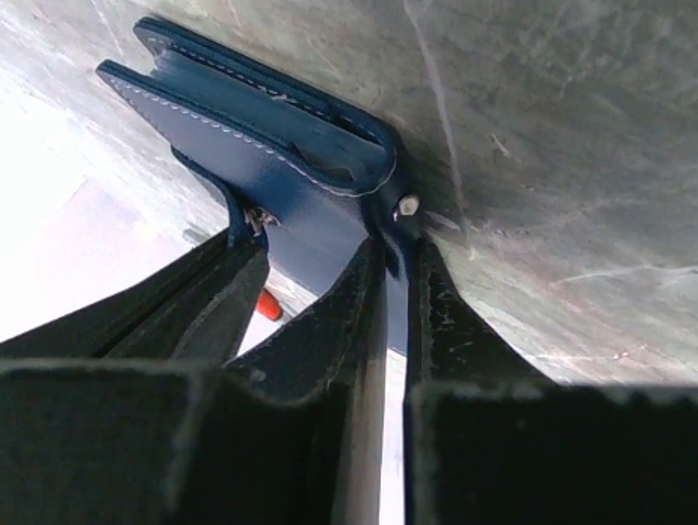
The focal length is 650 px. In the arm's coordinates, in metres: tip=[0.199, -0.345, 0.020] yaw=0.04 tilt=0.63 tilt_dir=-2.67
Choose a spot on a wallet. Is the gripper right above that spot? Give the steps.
Wallet: pixel (295, 158)
Where the gripper would land: (430, 220)
Error right in the image ≈ -0.024 m
Error up in the image ≈ 0.026 m
Image right, in the arm's axes = (cos(yaw), sin(yaw)) = (cos(0.04), sin(0.04)) = (0.999, 0.040)
Image up, in the arm's axes = (-sin(yaw), cos(yaw)) = (-0.040, 0.999)
Move = error right × image right + error up × image up = -0.024 × (0.999, 0.040) + 0.026 × (-0.040, 0.999) = (-0.025, 0.025) m
New position = tip + move = (0.199, -0.345) + (-0.025, 0.025) = (0.174, -0.320) m
Length of the move = √((-0.025)² + 0.025²) = 0.035 m
Lined up (within 0.02 m)? 0.035 ≥ 0.02, so no
